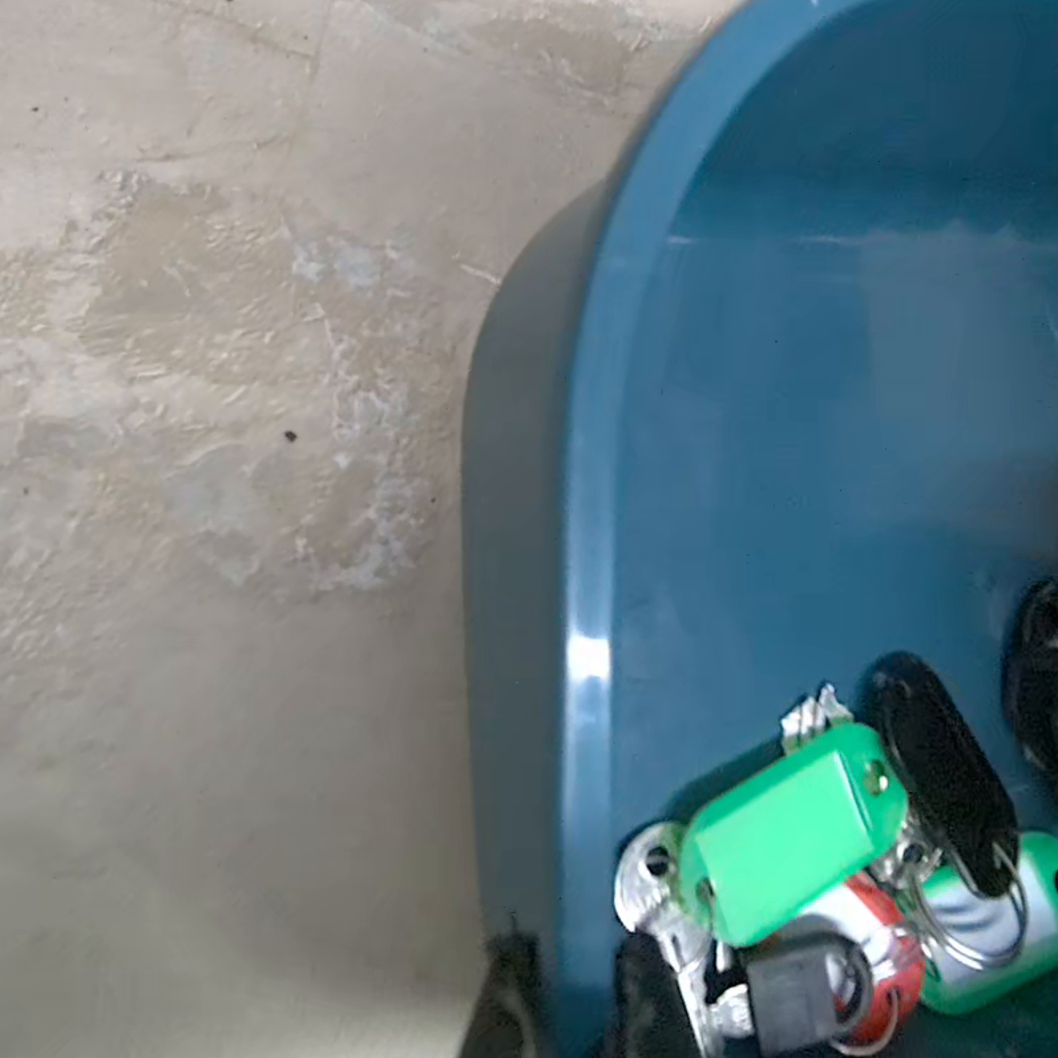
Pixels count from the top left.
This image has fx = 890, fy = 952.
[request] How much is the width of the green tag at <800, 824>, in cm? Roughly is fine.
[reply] 2 cm
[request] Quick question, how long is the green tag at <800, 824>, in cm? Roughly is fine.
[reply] 5 cm
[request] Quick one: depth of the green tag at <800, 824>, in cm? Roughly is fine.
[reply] 16 cm
